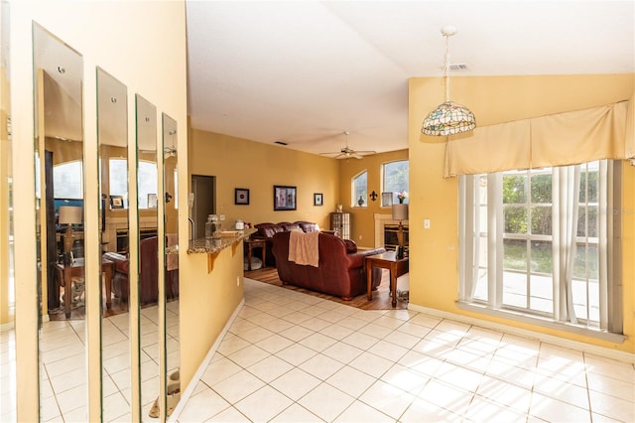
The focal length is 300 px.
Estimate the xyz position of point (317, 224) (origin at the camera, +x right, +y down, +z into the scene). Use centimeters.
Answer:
(-1, 38, 864)

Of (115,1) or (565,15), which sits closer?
(115,1)

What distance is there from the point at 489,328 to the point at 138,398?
10.9ft

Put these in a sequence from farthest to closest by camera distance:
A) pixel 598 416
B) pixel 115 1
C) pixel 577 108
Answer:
pixel 577 108 → pixel 598 416 → pixel 115 1

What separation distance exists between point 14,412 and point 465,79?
4.13 metres

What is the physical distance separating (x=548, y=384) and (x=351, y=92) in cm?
373

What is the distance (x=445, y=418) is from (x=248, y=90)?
405 cm

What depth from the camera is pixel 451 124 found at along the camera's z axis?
2.46 meters

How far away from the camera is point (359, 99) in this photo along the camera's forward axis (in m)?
4.46

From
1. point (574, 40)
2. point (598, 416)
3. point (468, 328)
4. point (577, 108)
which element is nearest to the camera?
point (598, 416)

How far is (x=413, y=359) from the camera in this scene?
2629 millimetres

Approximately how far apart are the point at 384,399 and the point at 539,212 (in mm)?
2412

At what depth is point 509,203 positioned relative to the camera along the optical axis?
10.7ft

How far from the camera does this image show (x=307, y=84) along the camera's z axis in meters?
3.87

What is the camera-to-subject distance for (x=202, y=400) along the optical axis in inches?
81.8

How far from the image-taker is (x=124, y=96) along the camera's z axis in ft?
4.47

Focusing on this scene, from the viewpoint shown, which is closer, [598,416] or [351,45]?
[598,416]

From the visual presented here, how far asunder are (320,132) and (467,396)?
17.6 ft

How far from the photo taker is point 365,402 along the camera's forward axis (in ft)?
6.79

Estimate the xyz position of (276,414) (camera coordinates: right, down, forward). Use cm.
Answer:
(-27, 132, 195)

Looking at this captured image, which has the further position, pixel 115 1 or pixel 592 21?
pixel 592 21

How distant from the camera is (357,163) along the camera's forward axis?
9.43m

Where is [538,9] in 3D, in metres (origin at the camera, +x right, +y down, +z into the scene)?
(1.49, -1.37, 2.04)
